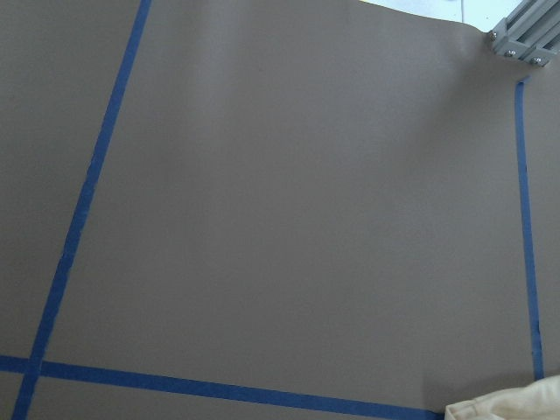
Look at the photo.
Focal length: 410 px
camera depth of the surface at (x=479, y=262) ... 37 cm
Euclidean the surface at (x=132, y=282)–the surface at (x=108, y=53) ... 21 cm
which nearer the surface at (x=451, y=215) or the surface at (x=132, y=282) ... the surface at (x=132, y=282)
farther from camera (the surface at (x=418, y=267) vs the surface at (x=29, y=381)) ... the surface at (x=418, y=267)
the surface at (x=42, y=347) z-depth ... 29 cm
dist the surface at (x=29, y=381) to the surface at (x=42, y=347) ... 2 cm
